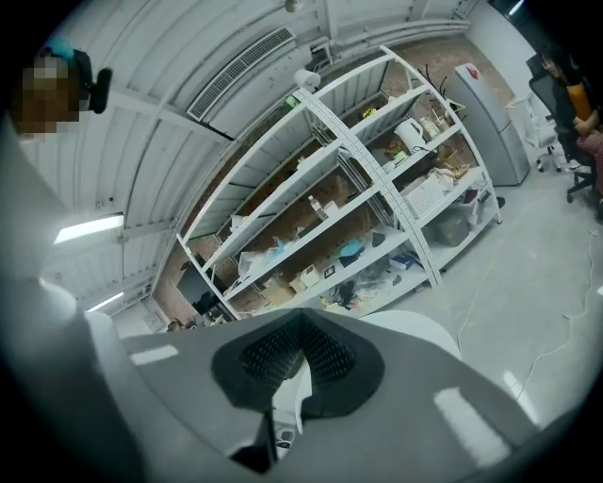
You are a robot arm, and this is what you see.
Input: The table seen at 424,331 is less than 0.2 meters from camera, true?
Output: No.
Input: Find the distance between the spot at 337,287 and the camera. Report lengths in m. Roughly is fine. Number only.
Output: 1.6
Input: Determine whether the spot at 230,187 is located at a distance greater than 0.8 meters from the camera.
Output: Yes.
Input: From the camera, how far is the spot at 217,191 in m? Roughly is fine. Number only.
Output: 1.1
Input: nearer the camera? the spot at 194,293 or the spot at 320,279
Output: spot at 320,279
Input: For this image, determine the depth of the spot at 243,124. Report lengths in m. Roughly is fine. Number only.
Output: 1.3
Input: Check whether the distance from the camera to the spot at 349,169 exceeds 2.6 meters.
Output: No.
